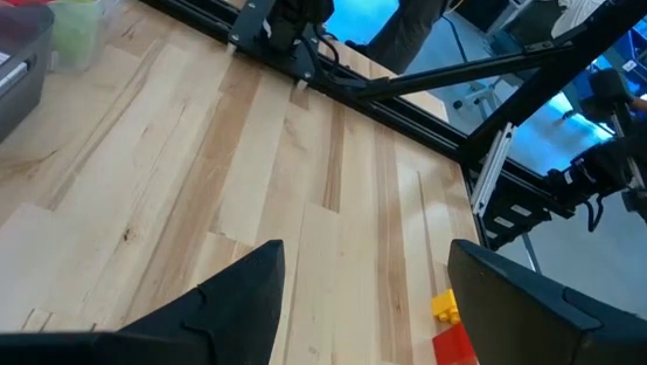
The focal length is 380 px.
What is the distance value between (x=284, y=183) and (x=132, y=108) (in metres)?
0.170

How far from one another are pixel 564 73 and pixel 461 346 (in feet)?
1.331

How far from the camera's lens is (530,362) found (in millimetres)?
68

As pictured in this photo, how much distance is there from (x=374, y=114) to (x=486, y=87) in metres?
2.877

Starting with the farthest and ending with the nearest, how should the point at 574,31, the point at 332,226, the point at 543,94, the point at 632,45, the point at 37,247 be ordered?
the point at 632,45
the point at 543,94
the point at 574,31
the point at 332,226
the point at 37,247

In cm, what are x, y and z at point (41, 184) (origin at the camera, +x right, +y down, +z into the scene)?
(-21.8, 0.2, 29.8)

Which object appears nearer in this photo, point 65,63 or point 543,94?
point 65,63

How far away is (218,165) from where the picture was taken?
394 millimetres

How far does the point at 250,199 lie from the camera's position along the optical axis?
38.7cm

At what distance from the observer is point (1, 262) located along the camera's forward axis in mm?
255

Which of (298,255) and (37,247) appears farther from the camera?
(298,255)

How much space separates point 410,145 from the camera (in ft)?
1.994

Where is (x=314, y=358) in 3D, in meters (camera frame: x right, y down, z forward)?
(-0.007, 0.149, 0.316)

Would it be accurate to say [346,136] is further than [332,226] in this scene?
Yes

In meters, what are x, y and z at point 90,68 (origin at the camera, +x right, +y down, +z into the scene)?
(-0.236, -0.115, 0.392)

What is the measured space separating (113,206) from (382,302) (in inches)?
10.43

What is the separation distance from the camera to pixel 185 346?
51 mm

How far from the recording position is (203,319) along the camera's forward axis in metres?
0.062

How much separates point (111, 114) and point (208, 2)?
0.844ft

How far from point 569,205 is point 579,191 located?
0.036m

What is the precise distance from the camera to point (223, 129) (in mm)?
431

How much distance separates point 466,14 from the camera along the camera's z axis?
435.0 cm

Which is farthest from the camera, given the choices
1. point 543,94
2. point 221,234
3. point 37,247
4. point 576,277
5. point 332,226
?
point 576,277
